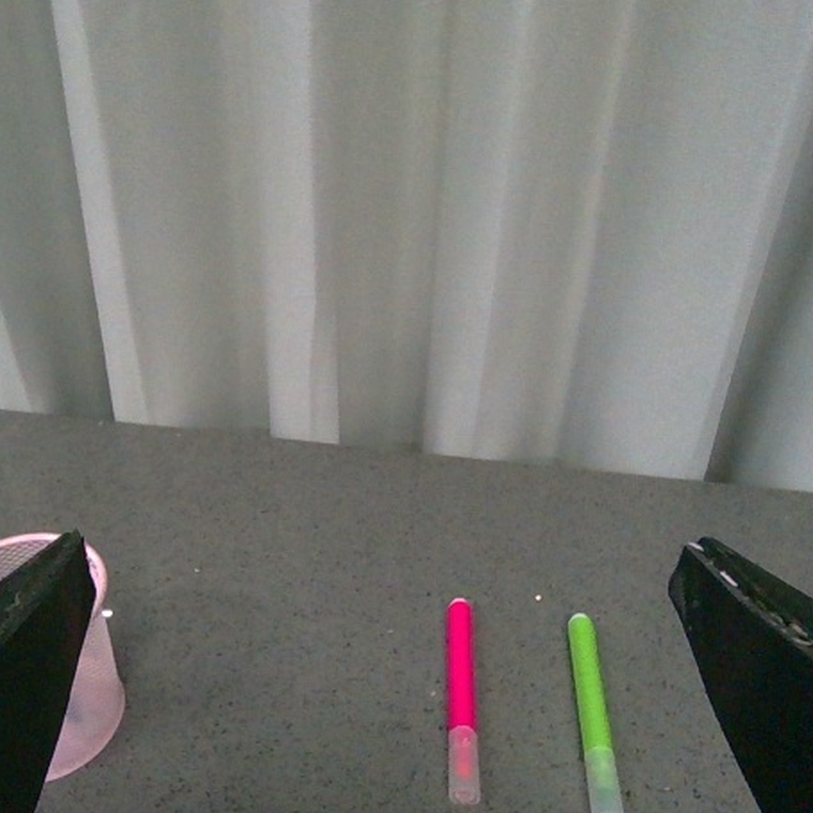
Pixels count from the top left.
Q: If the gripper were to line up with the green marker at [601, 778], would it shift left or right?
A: right
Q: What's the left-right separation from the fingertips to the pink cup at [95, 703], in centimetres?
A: left by 12.4
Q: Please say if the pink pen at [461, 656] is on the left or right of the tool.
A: right
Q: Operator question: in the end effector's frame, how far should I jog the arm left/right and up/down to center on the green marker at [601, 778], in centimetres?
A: right by 13.8; down by 27.7
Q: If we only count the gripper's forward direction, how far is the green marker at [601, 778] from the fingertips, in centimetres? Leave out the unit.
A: 13.9
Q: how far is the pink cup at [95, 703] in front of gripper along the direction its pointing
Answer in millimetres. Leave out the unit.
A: 168
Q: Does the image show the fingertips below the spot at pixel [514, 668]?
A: no
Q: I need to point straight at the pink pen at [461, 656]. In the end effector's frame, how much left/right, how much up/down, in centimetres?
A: right by 8.1; down by 27.9
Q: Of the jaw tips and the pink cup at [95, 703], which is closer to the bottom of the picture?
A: the pink cup at [95, 703]
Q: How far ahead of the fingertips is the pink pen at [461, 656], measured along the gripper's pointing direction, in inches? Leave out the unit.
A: 8.5
